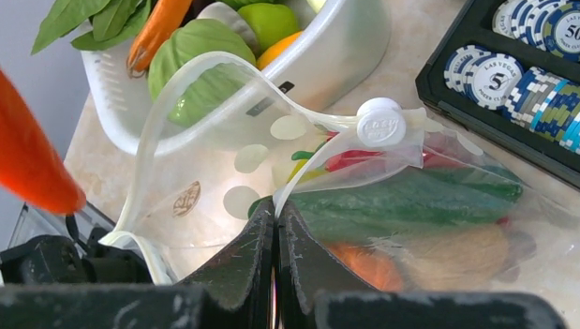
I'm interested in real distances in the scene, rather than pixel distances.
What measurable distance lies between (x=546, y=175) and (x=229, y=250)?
29.7 centimetres

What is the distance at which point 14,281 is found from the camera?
0.404 meters

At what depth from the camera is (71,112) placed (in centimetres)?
70.6

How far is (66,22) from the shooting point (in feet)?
1.288

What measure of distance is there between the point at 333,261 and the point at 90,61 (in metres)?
0.386

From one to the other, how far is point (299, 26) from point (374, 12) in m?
0.131

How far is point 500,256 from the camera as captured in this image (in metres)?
0.309

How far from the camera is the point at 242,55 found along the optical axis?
1.107 feet

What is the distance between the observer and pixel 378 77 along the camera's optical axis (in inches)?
15.42

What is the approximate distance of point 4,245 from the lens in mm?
702

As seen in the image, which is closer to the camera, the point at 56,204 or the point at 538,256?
the point at 56,204

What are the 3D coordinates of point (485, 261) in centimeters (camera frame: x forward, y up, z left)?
(30.6, -7.3, -14.7)

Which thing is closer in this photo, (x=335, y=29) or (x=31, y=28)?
(x=335, y=29)

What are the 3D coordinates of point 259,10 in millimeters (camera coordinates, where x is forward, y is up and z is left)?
(396, 152, 31)

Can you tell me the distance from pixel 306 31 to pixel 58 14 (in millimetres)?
277

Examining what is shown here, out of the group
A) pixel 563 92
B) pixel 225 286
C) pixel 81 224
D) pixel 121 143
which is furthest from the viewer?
pixel 81 224

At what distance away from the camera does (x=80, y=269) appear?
17.65 inches
